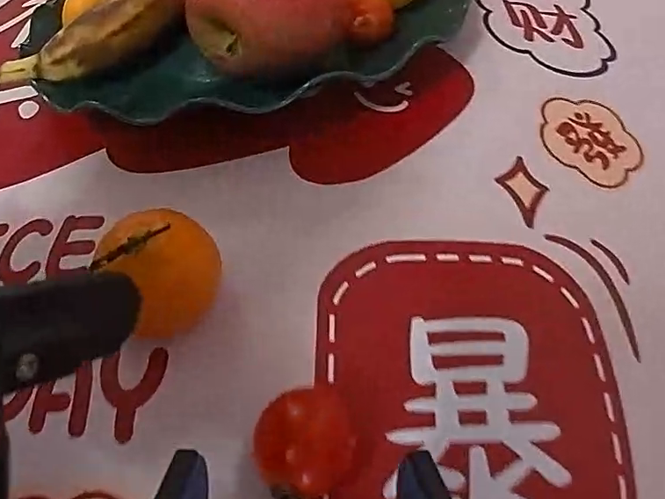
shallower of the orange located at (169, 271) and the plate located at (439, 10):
The orange
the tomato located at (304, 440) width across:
2.5 cm
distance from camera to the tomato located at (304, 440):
12.7 cm
